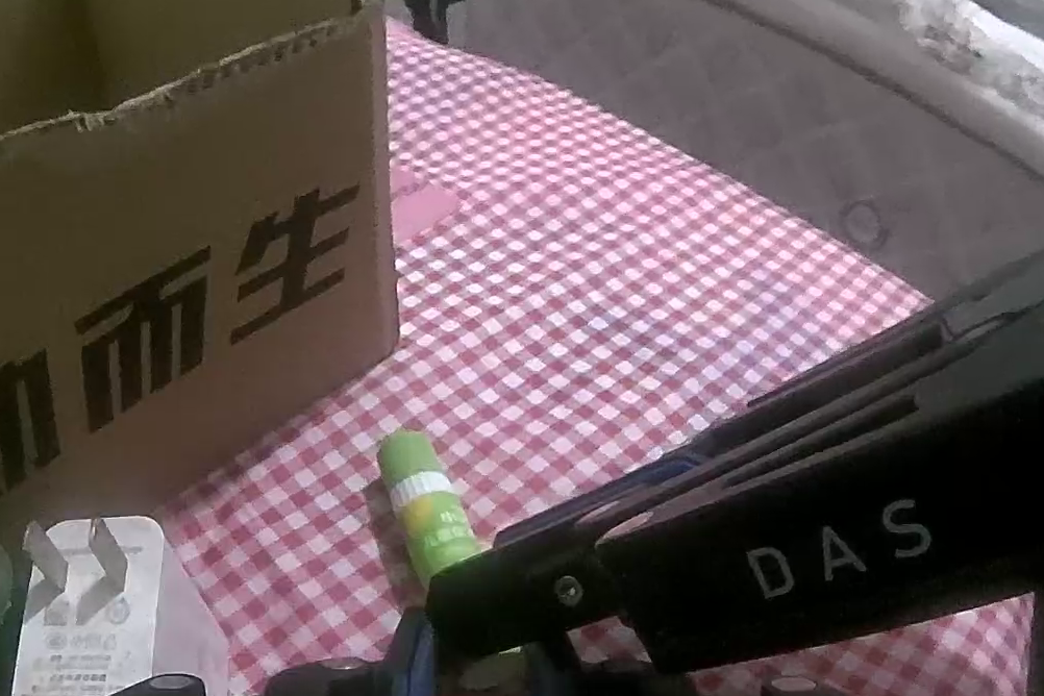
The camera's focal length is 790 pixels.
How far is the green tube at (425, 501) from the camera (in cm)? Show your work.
Actual size: about 1.4 cm
Endpoints: (395, 517), (452, 487)
Size in pixels = sqrt((452 - 395)^2 + (517 - 487)^2) = 64 px
Distance from the camera = focal length * actual size / size in pixels = 790 * 1.4 / 64 = 17.3 cm
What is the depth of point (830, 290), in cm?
24.5
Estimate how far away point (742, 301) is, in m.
0.238
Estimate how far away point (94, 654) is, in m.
0.113
